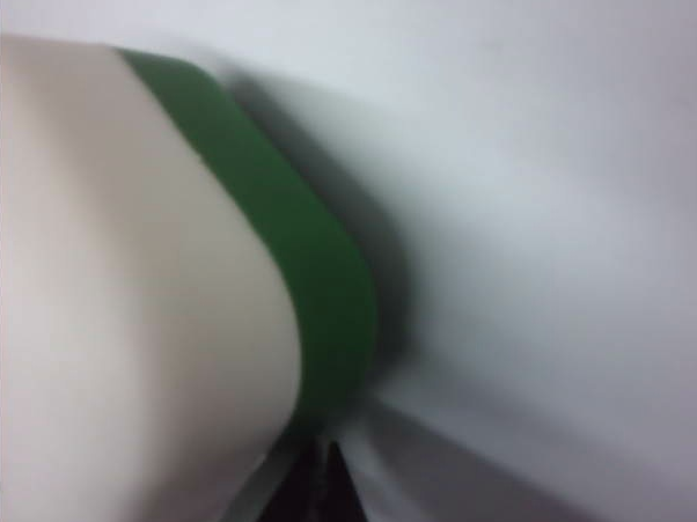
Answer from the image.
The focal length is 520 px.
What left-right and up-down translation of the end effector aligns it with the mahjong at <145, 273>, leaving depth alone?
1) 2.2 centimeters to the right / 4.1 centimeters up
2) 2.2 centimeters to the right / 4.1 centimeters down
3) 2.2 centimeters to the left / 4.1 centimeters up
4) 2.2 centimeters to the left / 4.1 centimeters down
3
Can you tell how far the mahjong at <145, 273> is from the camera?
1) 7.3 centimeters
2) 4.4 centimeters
1
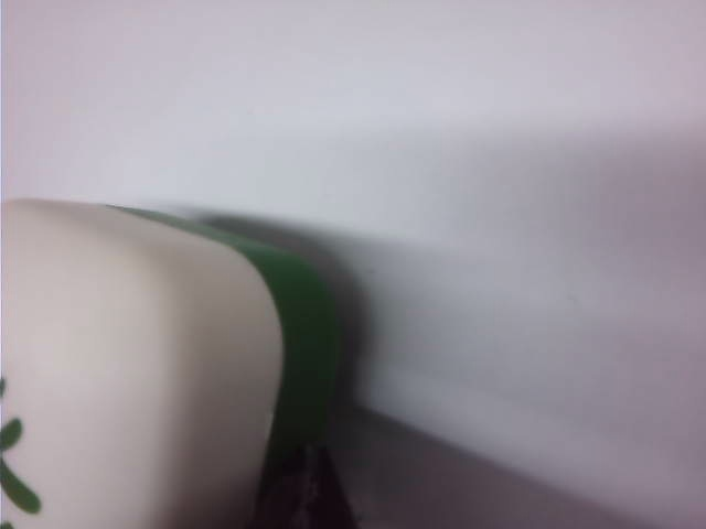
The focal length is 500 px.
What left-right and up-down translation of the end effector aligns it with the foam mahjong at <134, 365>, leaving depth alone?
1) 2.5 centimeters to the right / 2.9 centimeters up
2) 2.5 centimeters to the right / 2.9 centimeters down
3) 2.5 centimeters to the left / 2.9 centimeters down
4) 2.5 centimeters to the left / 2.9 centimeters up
4
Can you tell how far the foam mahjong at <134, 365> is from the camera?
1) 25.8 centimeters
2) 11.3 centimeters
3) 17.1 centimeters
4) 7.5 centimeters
4
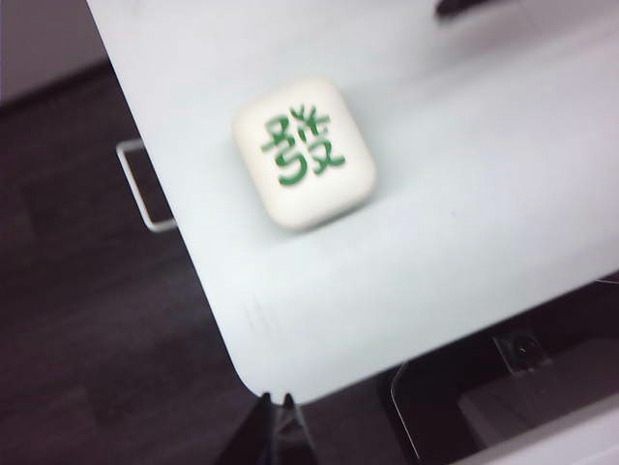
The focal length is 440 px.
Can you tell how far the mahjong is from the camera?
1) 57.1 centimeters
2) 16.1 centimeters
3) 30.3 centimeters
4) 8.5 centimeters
3
